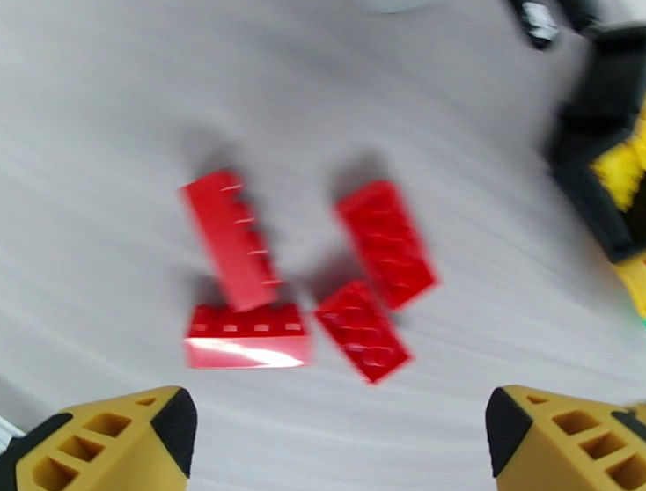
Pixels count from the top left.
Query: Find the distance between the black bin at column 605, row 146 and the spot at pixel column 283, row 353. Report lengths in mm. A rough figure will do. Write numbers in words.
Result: two hundred fifteen millimetres
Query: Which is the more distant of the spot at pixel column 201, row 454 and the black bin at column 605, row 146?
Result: the spot at pixel column 201, row 454
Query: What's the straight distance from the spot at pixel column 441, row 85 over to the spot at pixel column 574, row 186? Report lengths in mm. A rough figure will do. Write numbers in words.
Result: one hundred six millimetres
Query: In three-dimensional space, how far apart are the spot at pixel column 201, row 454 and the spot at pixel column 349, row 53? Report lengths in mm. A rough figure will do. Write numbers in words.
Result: two hundred seventy-six millimetres
